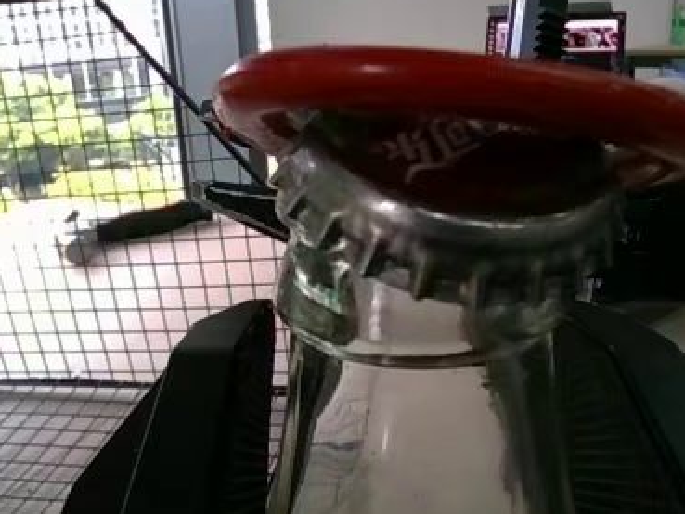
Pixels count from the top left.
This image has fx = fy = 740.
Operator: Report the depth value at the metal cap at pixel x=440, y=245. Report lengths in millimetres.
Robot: It's about 67 mm away.
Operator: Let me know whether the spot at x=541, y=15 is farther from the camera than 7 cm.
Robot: Yep
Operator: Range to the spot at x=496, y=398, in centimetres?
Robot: Maybe 7.5 cm.
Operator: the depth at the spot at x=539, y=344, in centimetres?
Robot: It's about 7.7 cm away.
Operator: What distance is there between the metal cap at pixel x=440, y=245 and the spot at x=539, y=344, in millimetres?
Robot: I'd say 19 mm.
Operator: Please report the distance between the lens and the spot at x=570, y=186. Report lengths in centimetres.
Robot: Its depth is about 6.7 cm.
